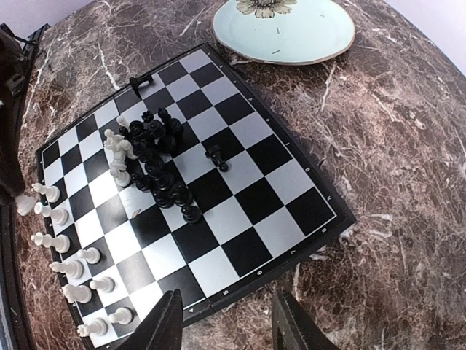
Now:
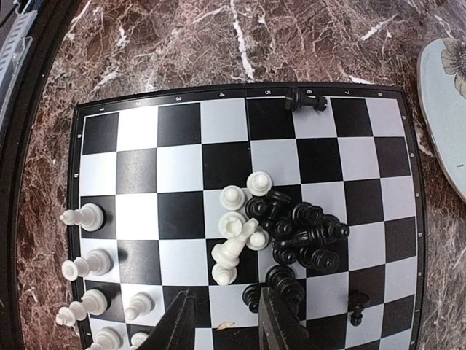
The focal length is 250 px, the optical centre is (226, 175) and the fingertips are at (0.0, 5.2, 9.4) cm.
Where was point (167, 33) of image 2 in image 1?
[74, 96]
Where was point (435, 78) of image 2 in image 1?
[234, 22]
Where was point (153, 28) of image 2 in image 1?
[67, 97]
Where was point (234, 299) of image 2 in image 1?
[135, 193]
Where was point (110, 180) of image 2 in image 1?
[59, 171]
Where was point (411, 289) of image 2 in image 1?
[264, 133]
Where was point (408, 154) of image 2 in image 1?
[218, 67]
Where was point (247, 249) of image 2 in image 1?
[130, 159]
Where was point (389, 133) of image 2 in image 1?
[200, 65]
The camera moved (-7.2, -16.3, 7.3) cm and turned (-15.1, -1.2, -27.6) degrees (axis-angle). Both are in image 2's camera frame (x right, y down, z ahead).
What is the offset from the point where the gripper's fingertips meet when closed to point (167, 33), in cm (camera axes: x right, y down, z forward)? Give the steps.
Match in image 1: (74, 96)
Lens distortion: too large to triangulate
Depth ~ 20.3 cm
Right of the camera ~ -5.5 cm
Down from the camera ~ -13.3 cm
Offset = (right, down, depth) - fingertips = (-5.5, -13.3, 20.3) - (0.0, 5.2, 9.4) = (-5.5, -18.5, 10.9) cm
Would the fingertips close on that exact spot? no
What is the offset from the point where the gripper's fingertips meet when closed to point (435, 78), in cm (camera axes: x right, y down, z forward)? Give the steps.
Match in image 1: (234, 22)
Lens distortion: noticeable, but triangulation still works here
With the camera's turn undone = (234, 22) rotated by (15.1, 1.2, 27.6) degrees = (346, -57)
Shift in y = -57 - 78 = -135 px
Pixels from centre = -57 - 175 = -232 px
Depth = (focal length * move down - pixels from centre * move ahead) / shift = (250 * (-16.3) - (-232) * 7.3) / (-135) = (-4075 - (-1693.6)) / (-135) = -2381.4 / (-135) = 17.6 cm
Right of the camera ~ 20.9 cm
Down from the camera ~ -9.7 cm
Offset = (right, down, depth) - fingertips = (20.9, -9.7, 17.6) - (0.0, 5.2, 9.4) = (20.9, -14.9, 8.2) cm
Would the fingertips close on that exact spot? no
